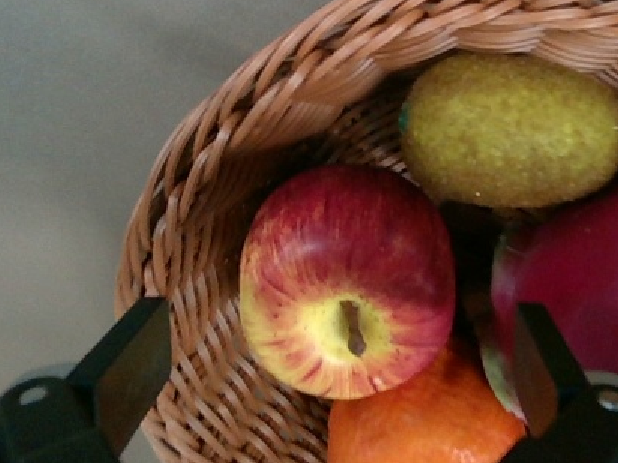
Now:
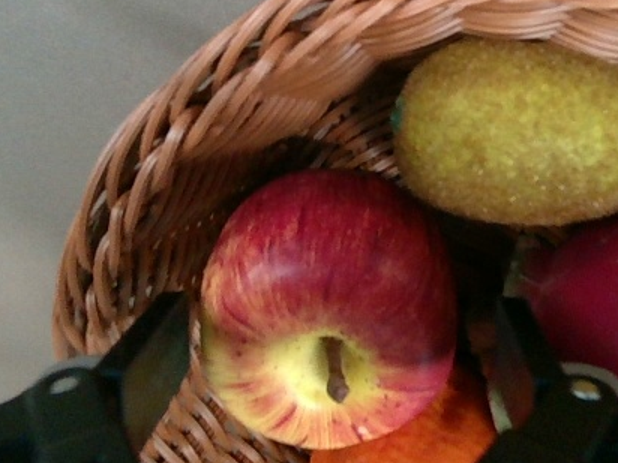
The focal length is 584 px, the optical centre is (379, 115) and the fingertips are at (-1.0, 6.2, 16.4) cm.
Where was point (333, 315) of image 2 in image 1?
[354, 281]
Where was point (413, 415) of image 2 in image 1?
[419, 368]
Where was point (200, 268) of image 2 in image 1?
[237, 248]
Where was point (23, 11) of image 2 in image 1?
[75, 31]
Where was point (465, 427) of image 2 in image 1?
[463, 383]
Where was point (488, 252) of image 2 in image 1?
[480, 234]
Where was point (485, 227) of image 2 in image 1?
[477, 210]
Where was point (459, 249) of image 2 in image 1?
[456, 234]
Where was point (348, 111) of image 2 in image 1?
[359, 115]
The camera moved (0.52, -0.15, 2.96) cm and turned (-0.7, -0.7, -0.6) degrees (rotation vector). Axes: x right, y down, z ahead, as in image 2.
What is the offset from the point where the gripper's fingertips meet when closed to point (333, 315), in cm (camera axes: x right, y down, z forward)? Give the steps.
Same point in image 1: (354, 281)
Lens distortion: small
Without the rotation = (354, 281) rotated by (0.7, 0.7, 0.6) degrees = (360, 273)
Shift in y = 273 − 315 = -42 px
Pixels from centre = 273 − 115 = 158 px
Depth = (focal length × move down − pixels from centre × move ahead) / shift = (584 × (-0.15) − 158 × 2.96) / (-42) = (-87.6 − 467.68) / (-42) = -555.28 / (-42) = 13.2 cm
Right of the camera = (x − centre x) × depth / focal length = (333 − 379) × 13.2 / 584 = -1.0 cm
Down from the camera = (y − centre y) × depth / focal length = (315 − 115) × 13.2 / 584 = 4.5 cm
From the fingertips = (right, down, depth) − fingertips = (-1.0, 4.5, 13.2) − (-1.0, 6.2, 16.4) = (0.0, -1.7, -3.2) cm
Is that point where the fingertips would close? no
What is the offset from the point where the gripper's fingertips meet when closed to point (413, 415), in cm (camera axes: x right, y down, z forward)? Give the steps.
Same point in image 1: (419, 368)
Lens distortion: small
Without the rotation = (419, 368) rotated by (0.7, 0.7, 0.6) degrees = (423, 360)
Shift in y = 360 − 415 = -55 px
Pixels from centre = 360 − 115 = 245 px
Depth = (focal length × move down − pixels from centre × move ahead) / shift = (584 × (-0.15) − 245 × 2.96) / (-55) = (-87.6 − 725.2) / (-55) = -812.8 / (-55) = 14.8 cm
Right of the camera = (x − centre x) × depth / focal length = (413 − 379) × 14.8 / 584 = 0.9 cm
Down from the camera = (y − centre y) × depth / focal length = (415 − 115) × 14.8 / 584 = 7.6 cm
From the fingertips = (right, down, depth) − fingertips = (0.9, 7.6, 14.8) − (-1.0, 6.2, 16.4) = (1.9, 1.4, -1.6) cm
Is that point where the fingertips would close? maybe
